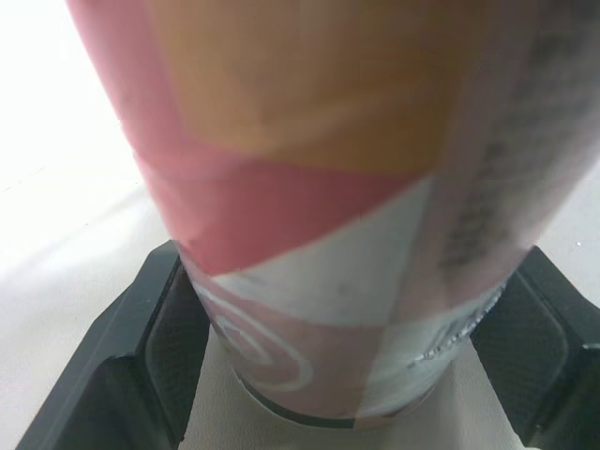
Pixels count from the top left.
(1) Between point (24, 364) and point (250, 367), how far is it?
(A) 3.6 centimetres
(B) 7.1 centimetres
(C) 1.9 centimetres
Solution: (B) 7.1 centimetres
(2) What is the distance between point (314, 426) and point (171, 416), measured point to point?
(A) 2.8 centimetres
(B) 6.1 centimetres
Solution: (A) 2.8 centimetres
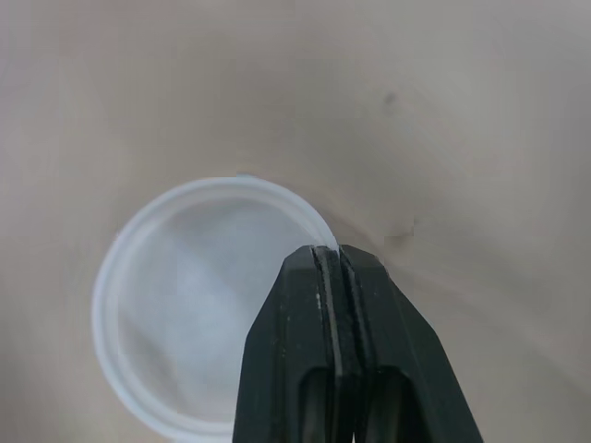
(3) Between point (307, 164) and point (175, 259), how far is it?
(A) 3.2 centimetres
(B) 4.8 centimetres
Solution: (B) 4.8 centimetres
(4) What is the distance between point (181, 275) and point (520, 321), measured point to point?
(A) 16.0 centimetres
(B) 9.3 centimetres
Solution: (B) 9.3 centimetres
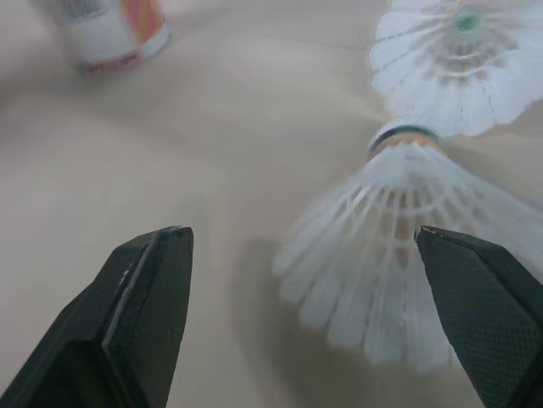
(5) Between point (468, 186) and point (512, 59), how far is it?
(A) 7.2 centimetres
(B) 2.9 centimetres
(C) 4.6 centimetres
(D) 11.3 centimetres
Solution: (A) 7.2 centimetres
(6) What is the distance between point (125, 60) and point (312, 228), measured point to point?
(A) 18.4 centimetres
(B) 3.5 centimetres
(C) 10.6 centimetres
(D) 6.1 centimetres
Solution: (A) 18.4 centimetres
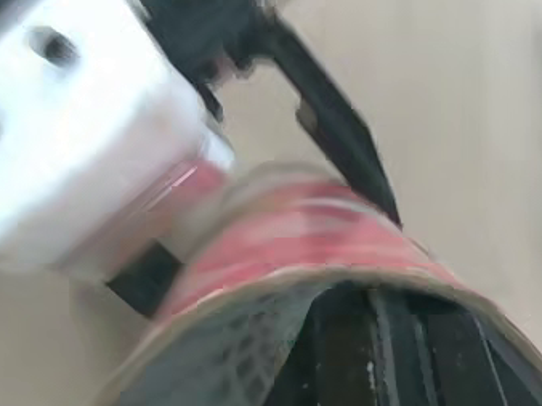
(7) Between point (496, 199) and point (228, 288), how far is it?
(A) 61.8 centimetres
(B) 28.5 centimetres
(C) 13.1 centimetres
(D) 6.0 centimetres
Solution: (B) 28.5 centimetres
(8) What is the distance between point (5, 44) and point (182, 82), measured point to point?
(A) 3.7 centimetres
(B) 6.9 centimetres
Solution: (A) 3.7 centimetres
